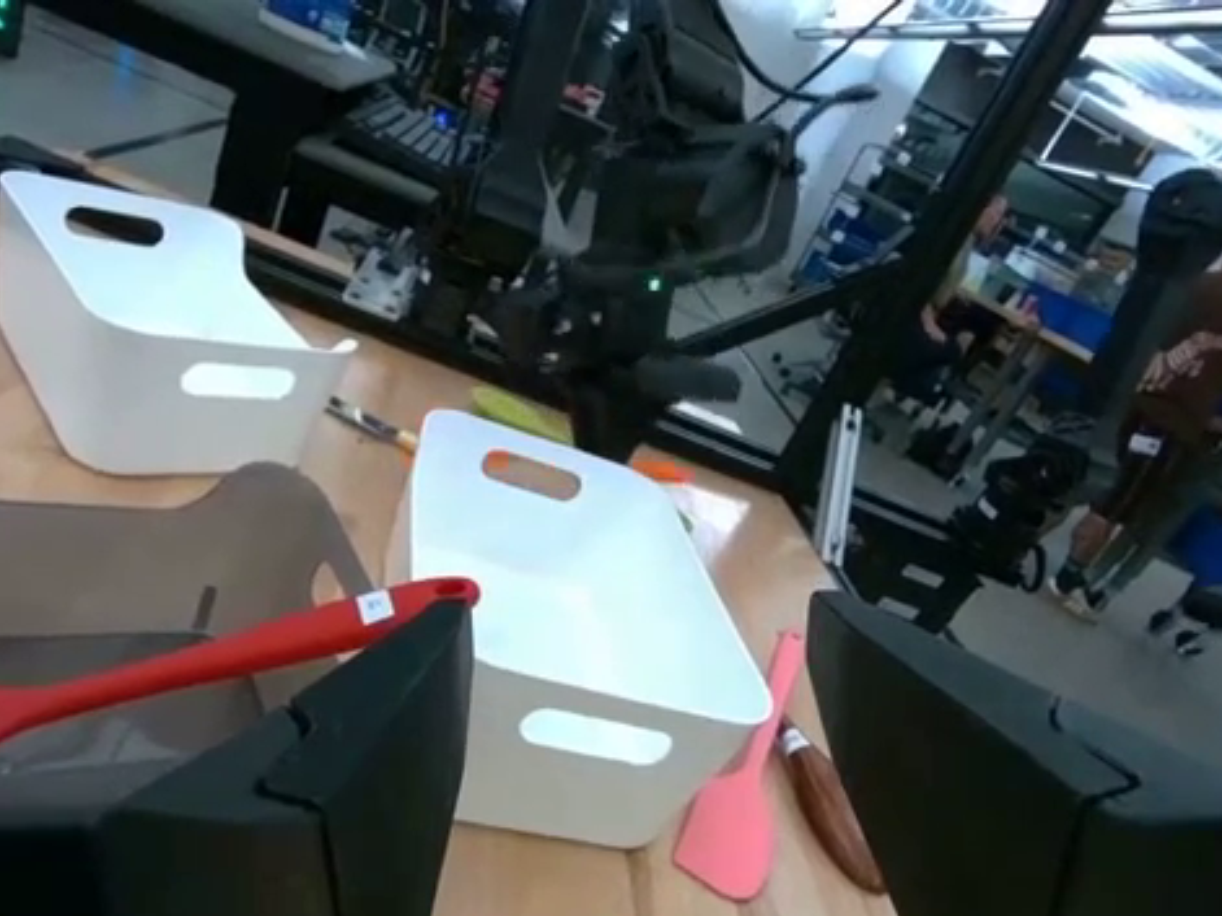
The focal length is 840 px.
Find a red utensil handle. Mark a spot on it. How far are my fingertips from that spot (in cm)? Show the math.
Where the fingertips would meet: at (634, 624), depth ≈ 11.0 cm
Red utensil handle: at (338, 626), depth ≈ 25.5 cm
Ahead = object depth − fingertip depth = 25.5 − 11.0 = 14.5 cm
Right of the fingertips ≈ -7.6 cm
Down from the fingertips ≈ 2.6 cm
Distance = √(ahead² + right² + down²) = √(14.5² + (-7.6)² + 2.6²) = 16.6 cm
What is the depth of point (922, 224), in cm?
71.4
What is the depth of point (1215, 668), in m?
3.884
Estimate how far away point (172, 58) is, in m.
0.960
